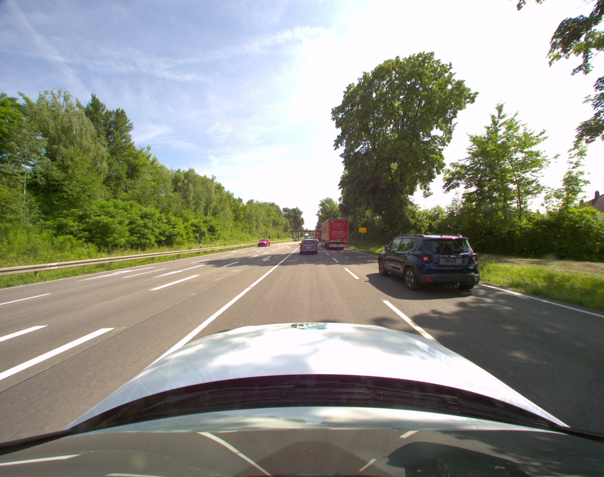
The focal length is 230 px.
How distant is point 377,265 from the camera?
12.3m

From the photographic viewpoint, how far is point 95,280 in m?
10.3

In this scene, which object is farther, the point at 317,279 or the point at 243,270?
the point at 243,270

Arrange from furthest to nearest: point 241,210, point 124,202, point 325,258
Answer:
1. point 241,210
2. point 124,202
3. point 325,258

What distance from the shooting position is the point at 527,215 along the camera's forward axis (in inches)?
580

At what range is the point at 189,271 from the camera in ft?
39.7

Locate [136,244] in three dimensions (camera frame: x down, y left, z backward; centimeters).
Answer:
(74, 1744, -2319)

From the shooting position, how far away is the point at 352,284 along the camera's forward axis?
25.0 feet

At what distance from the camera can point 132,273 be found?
41.1ft

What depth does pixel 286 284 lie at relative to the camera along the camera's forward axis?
7546 mm

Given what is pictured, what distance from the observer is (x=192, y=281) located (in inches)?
350

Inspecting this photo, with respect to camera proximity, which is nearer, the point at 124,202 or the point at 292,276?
the point at 292,276

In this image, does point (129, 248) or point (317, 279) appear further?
point (129, 248)

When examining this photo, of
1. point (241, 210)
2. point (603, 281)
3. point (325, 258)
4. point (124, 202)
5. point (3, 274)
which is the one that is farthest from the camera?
point (241, 210)

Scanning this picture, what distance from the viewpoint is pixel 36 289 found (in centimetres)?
870

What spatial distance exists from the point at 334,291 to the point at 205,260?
15.2 meters

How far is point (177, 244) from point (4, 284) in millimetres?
19226

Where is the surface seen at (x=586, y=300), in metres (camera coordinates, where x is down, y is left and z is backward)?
(1.46, -6.55, -5.29)

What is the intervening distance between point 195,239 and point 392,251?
3451 centimetres

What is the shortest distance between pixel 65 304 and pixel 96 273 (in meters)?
9.39

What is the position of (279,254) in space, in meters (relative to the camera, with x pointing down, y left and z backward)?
(1.72, 2.66, -22.98)

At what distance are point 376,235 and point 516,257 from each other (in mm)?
21232

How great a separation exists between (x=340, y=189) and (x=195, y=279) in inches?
828
